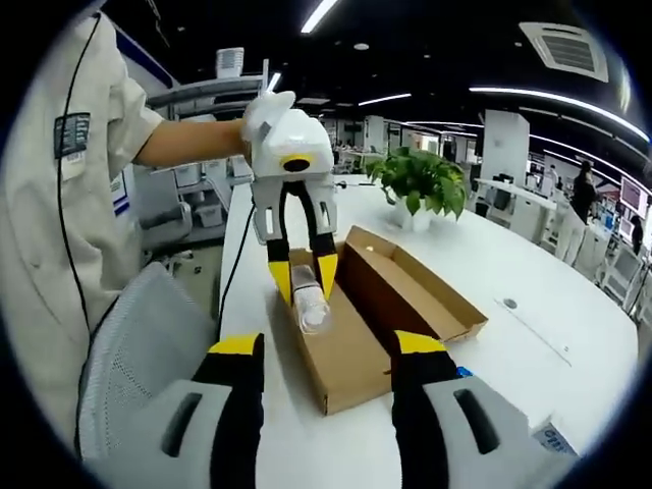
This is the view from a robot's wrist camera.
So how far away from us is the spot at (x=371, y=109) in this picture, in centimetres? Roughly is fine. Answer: 572 centimetres.
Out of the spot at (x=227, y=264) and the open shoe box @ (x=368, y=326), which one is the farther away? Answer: The spot at (x=227, y=264).
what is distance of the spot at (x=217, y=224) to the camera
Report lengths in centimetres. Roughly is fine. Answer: 230 centimetres.
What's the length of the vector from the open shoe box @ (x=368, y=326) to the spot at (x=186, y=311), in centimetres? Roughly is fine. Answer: 31 centimetres.
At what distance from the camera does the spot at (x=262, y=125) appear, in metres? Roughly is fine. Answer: 0.16 metres.
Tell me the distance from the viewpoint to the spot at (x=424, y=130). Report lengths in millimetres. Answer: 5385 millimetres.
